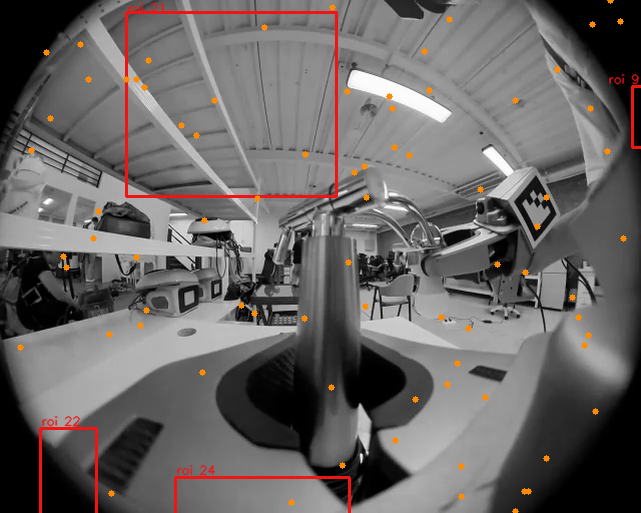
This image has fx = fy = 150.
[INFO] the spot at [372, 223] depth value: 4.55 meters
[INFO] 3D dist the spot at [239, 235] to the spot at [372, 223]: 4.32 meters
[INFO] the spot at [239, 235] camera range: 4.70 meters
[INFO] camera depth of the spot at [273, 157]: 2.25 meters
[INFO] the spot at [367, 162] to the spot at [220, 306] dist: 3.08 meters
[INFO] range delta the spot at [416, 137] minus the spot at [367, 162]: -0.74 meters
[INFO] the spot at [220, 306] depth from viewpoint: 0.97 meters
